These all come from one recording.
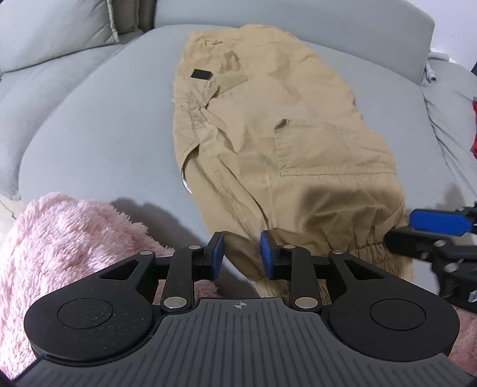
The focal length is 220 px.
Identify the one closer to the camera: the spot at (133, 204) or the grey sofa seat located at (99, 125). the spot at (133, 204)
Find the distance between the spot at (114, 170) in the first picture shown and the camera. 24.7cm
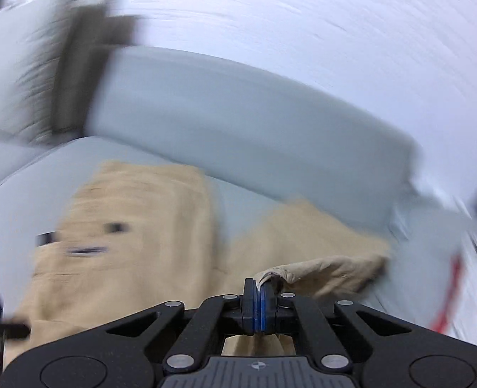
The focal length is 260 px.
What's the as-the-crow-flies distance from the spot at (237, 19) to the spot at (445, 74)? 59.5cm
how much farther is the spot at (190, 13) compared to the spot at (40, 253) 40.1cm
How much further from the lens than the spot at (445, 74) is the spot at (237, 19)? 16.9cm
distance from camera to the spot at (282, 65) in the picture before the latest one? 33.1cm
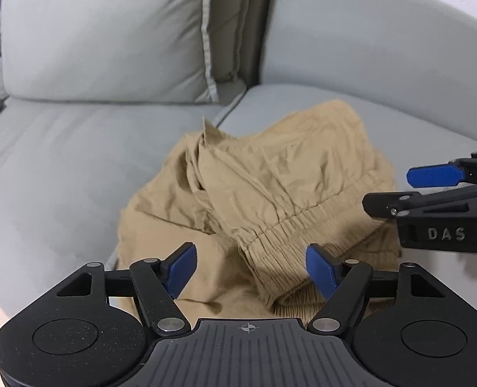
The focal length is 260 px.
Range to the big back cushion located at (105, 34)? 43.2cm
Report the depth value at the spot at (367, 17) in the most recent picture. 42.1cm
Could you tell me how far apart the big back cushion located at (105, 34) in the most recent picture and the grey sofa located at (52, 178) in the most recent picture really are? 31.9cm
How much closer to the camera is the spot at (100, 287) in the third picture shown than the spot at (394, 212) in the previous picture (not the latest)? 48.1cm
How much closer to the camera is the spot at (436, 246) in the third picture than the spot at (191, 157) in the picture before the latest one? 52.8cm
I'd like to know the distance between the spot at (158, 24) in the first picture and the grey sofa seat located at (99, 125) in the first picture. 49.0cm
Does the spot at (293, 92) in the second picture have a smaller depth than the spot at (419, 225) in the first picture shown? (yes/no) no
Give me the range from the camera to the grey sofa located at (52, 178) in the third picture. 39.7cm
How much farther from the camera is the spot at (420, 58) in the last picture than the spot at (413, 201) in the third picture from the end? 15.1cm
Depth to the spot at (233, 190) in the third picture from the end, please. 18.8cm
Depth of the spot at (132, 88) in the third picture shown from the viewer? 49.4cm
